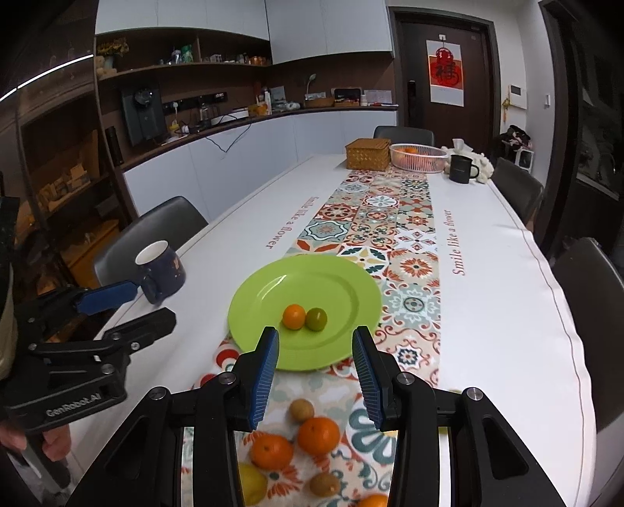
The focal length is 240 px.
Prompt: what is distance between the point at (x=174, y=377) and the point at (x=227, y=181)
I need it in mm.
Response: About 1253 millimeters.

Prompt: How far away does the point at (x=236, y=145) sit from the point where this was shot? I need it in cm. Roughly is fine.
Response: Estimated at 128 centimeters.

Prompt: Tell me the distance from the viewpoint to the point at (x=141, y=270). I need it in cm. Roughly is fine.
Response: The point at (x=141, y=270) sits about 35 centimeters away.

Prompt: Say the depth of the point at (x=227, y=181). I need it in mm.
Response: Approximately 1281 millimeters.

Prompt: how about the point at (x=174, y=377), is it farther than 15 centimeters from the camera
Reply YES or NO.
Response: YES

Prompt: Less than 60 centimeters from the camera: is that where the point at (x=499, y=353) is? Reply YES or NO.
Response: YES

